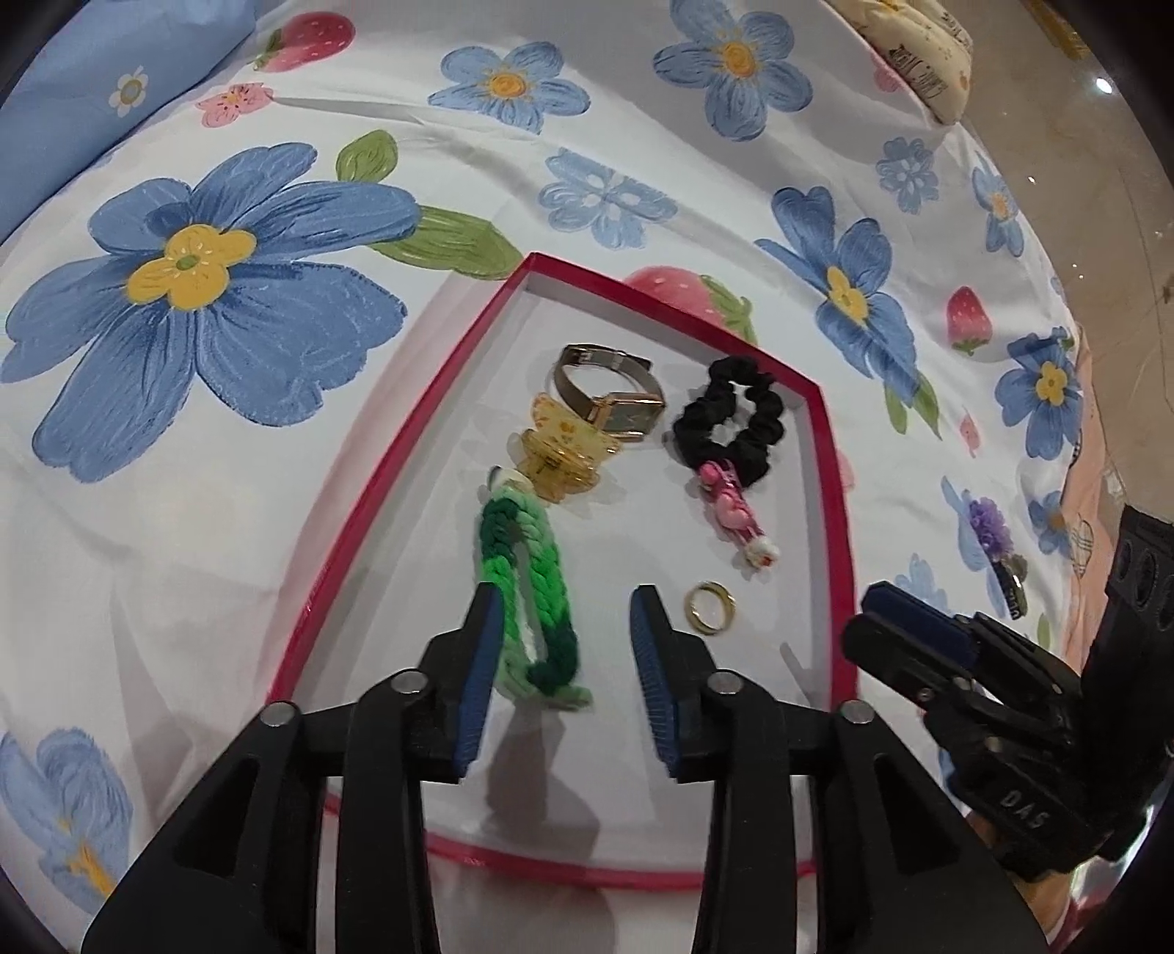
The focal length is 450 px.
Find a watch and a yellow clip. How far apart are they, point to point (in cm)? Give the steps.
Watch: at (625, 415), depth ≈ 21.5 cm
Yellow clip: at (564, 448), depth ≈ 18.5 cm
Difference in the image plane ≈ 3.4 cm
Depth difference = 21.5 − 18.5 = 3.0 cm
Total distance = √(difference in the image plane² + depth difference²) = √(3.4² + 3.0²) = 4.5 cm
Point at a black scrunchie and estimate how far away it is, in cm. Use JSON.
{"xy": [715, 405], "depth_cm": 23.9}
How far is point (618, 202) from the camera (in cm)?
31.7
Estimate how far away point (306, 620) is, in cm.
11.3
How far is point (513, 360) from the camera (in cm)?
22.6
